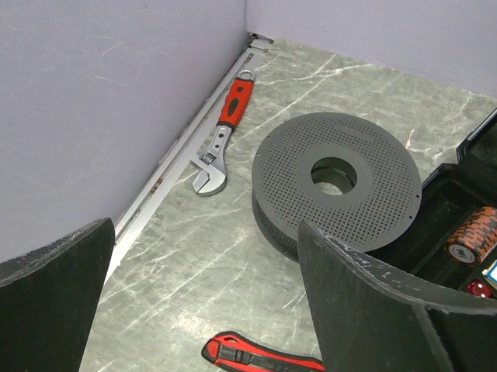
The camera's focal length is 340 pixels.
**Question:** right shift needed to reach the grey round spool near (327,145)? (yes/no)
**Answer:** yes

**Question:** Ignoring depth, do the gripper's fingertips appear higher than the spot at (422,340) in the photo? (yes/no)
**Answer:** yes

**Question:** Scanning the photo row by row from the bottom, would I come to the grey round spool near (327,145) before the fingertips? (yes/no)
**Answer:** no

